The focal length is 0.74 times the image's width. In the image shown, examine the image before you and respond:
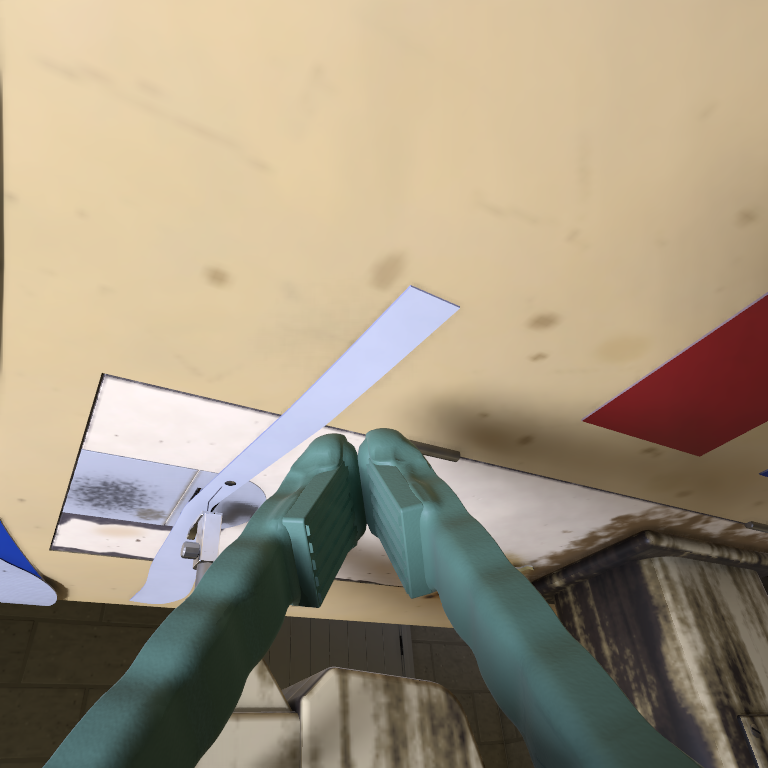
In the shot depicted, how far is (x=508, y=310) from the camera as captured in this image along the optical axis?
0.612 feet

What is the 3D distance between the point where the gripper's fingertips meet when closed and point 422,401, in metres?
0.059

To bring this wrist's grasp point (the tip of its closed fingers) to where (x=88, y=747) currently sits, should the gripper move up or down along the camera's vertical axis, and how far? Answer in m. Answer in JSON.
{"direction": "down", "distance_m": 0.024}

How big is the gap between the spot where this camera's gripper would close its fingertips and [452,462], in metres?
0.101

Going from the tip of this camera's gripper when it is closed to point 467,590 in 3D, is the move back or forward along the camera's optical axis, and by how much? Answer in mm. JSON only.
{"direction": "back", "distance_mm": 63}

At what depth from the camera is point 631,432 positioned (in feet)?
0.838

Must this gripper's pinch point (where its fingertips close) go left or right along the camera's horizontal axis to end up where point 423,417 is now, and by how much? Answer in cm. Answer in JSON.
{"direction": "right", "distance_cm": 2.2}

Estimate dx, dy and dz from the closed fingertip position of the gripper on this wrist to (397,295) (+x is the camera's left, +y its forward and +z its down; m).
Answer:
(-0.011, 0.003, -0.056)

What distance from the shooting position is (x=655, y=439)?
0.860 feet

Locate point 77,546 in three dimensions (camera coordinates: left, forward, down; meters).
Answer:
(0.167, 0.315, 0.089)

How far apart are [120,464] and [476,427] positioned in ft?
0.500

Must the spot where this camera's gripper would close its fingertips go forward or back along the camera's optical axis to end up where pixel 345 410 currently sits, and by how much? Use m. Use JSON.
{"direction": "forward", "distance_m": 0.052}

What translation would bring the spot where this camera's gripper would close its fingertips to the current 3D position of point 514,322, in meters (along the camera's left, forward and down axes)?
(-0.050, 0.017, -0.049)

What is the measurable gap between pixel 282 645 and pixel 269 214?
2.760 meters

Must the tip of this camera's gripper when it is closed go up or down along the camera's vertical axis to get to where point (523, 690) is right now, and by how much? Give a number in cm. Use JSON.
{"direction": "down", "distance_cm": 2.1}

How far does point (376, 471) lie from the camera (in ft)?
0.495

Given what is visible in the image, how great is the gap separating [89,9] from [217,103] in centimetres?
2.7

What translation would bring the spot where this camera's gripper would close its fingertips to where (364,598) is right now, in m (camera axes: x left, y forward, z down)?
(0.008, 0.258, 0.132)

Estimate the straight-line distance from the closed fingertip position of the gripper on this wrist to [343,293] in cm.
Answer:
5.6

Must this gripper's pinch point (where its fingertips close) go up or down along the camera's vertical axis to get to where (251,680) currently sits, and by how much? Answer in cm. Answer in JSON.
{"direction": "down", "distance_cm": 8.6}
